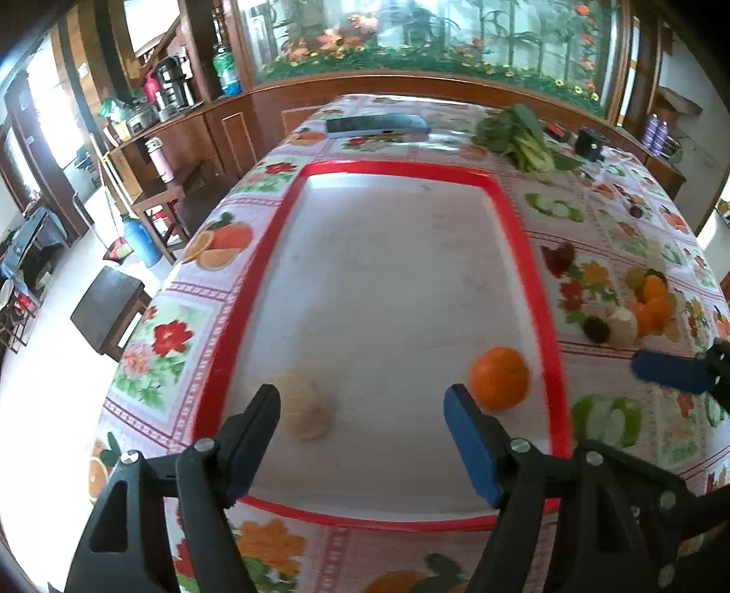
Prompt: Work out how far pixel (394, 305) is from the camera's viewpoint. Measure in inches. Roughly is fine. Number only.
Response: 8

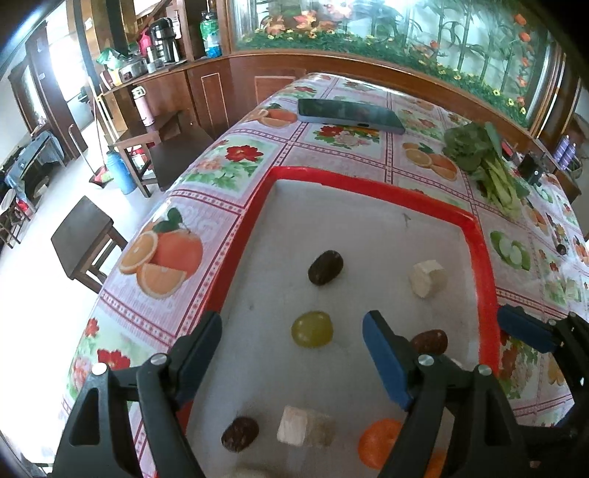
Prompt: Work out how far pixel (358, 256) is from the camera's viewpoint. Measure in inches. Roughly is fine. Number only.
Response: 7

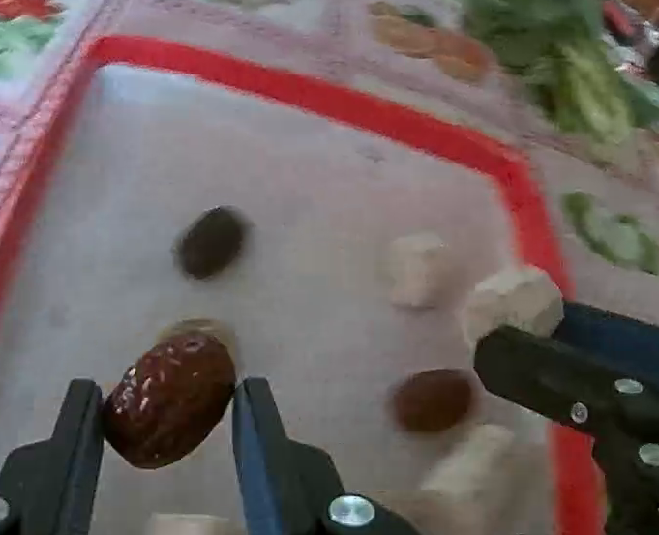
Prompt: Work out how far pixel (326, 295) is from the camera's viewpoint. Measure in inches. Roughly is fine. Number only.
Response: 9

